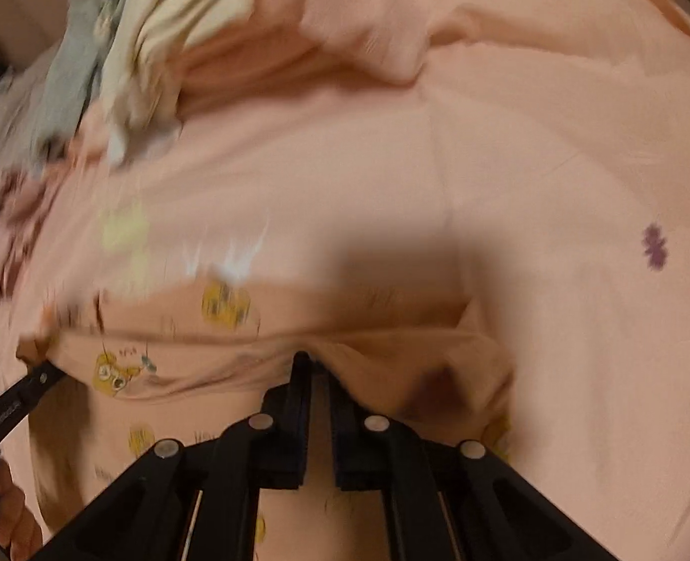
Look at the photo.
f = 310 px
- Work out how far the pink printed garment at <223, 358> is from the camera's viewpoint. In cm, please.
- 13.1 cm.
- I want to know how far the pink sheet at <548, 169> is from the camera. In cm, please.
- 12.4 cm.
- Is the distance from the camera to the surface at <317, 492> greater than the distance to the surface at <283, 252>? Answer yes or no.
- No.
